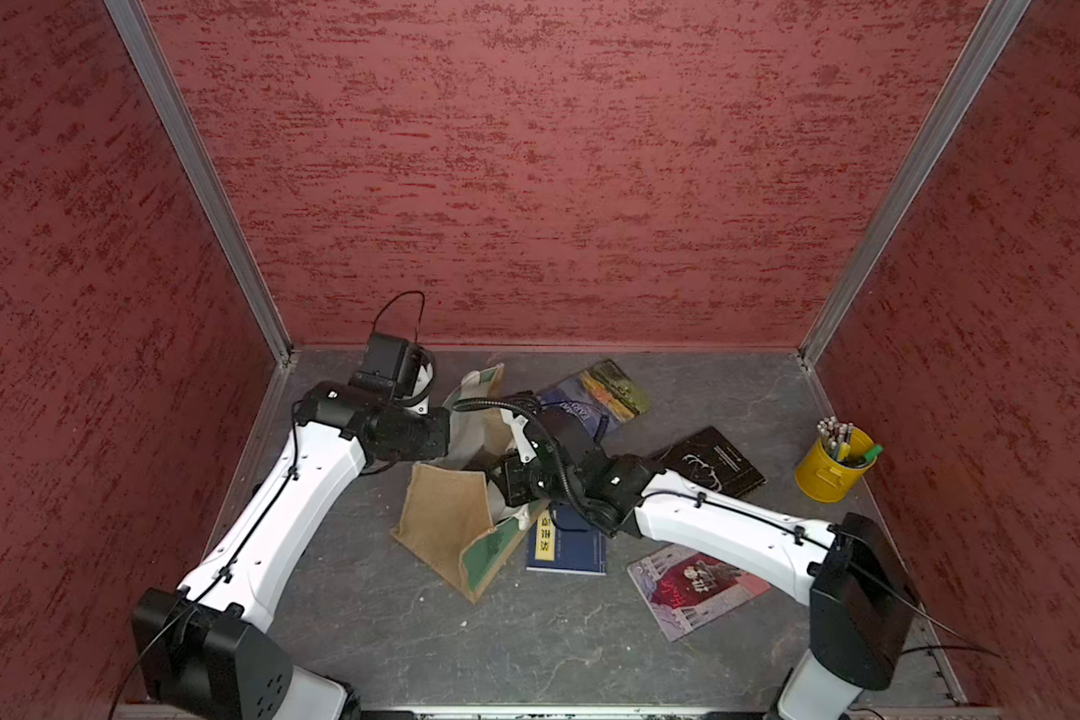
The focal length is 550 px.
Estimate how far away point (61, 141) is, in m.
0.670
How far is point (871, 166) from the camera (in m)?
0.942
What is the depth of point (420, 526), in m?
0.907
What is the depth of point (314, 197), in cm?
98.2
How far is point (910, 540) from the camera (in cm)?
95.9
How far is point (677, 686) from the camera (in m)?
0.806
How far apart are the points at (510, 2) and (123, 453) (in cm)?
81.8
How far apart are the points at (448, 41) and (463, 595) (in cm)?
82.2
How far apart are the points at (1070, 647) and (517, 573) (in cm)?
72.0
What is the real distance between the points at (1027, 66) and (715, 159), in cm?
40.5
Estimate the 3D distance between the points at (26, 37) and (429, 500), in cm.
72.0
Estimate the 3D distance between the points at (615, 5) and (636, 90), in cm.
11.8
